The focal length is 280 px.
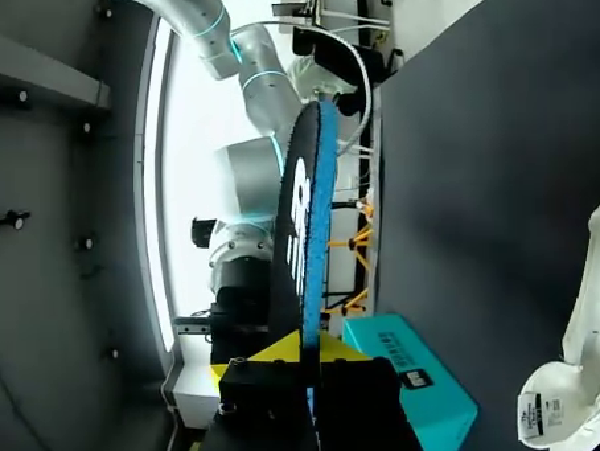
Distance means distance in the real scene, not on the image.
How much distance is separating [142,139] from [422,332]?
121.44 inches

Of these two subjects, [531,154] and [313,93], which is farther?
[313,93]

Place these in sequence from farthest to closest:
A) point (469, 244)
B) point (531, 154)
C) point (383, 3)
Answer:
point (383, 3), point (469, 244), point (531, 154)

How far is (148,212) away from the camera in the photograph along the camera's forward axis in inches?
108.67

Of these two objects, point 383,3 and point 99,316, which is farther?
point 99,316

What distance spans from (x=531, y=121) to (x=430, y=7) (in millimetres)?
2107

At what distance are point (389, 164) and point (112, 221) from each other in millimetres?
3118

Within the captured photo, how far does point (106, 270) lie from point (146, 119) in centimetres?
182.3

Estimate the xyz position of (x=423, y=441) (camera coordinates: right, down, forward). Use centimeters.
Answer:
(19.4, 34.8, 31.6)

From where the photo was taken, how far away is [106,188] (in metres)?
2.64

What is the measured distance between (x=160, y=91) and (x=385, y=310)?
10.914 feet

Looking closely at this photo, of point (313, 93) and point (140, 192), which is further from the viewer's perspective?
point (140, 192)

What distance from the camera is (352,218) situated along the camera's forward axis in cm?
324.1

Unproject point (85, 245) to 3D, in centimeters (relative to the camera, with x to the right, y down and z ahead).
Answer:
(-248.4, 22.7, 251.6)

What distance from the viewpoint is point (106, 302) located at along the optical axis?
279.3 centimetres

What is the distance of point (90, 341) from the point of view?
7.724 feet

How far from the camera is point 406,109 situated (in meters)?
0.65

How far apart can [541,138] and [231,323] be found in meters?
0.42

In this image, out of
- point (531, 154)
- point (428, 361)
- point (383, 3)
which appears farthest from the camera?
point (383, 3)

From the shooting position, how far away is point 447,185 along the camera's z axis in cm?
49.1

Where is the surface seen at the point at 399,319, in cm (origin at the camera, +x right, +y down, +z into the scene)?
(26.3, 25.0, 67.9)

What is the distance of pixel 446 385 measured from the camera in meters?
0.40

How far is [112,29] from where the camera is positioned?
2.22 metres
